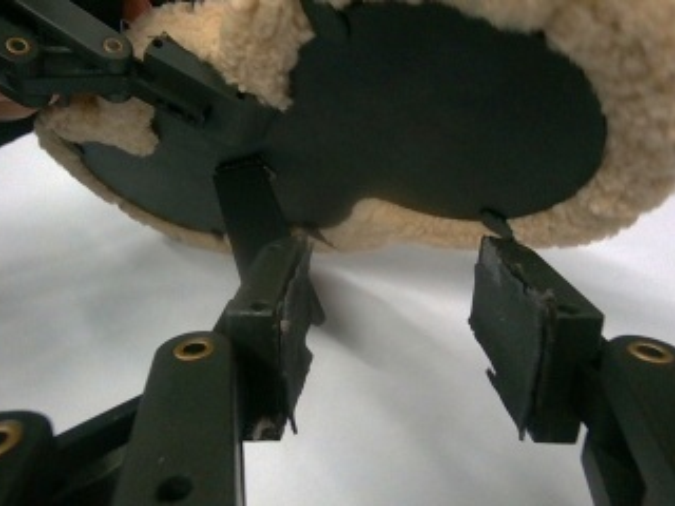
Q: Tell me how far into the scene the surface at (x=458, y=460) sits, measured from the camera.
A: It's about 182 millimeters away.
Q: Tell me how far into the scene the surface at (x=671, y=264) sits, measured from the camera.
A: It's about 225 millimeters away.
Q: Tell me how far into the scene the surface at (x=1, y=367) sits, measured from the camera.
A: It's about 265 millimeters away.
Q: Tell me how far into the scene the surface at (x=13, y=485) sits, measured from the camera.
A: It's about 49 millimeters away.
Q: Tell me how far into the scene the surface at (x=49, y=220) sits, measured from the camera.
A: It's about 364 millimeters away.
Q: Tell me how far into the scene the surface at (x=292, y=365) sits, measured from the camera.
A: It's about 79 millimeters away.
